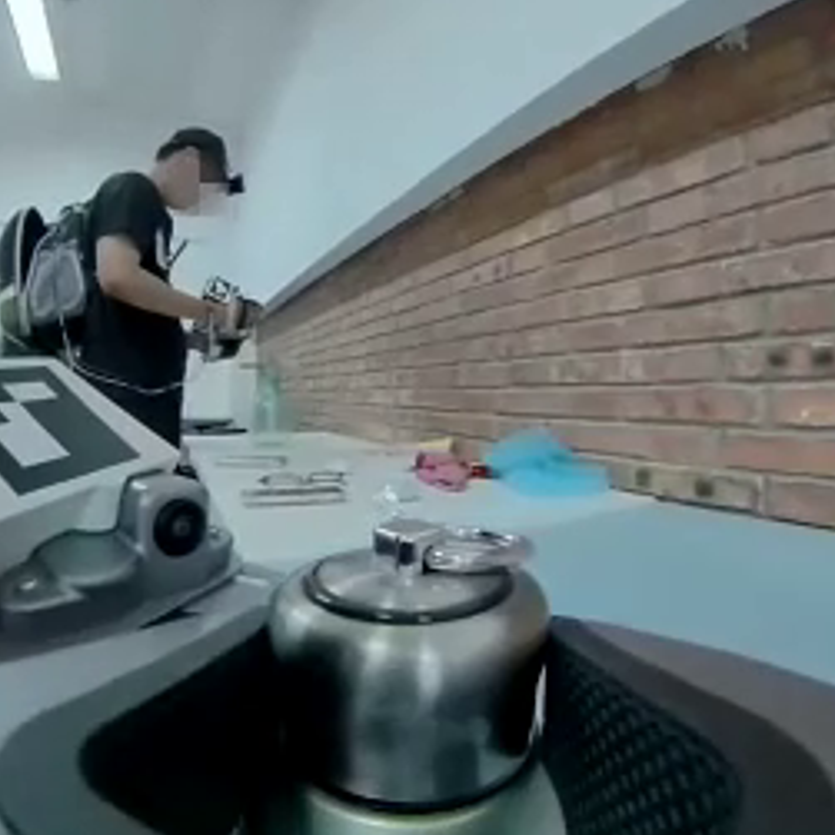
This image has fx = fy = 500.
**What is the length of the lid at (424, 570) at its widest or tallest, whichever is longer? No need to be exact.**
3 cm

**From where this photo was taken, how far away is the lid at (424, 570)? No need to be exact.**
9 cm

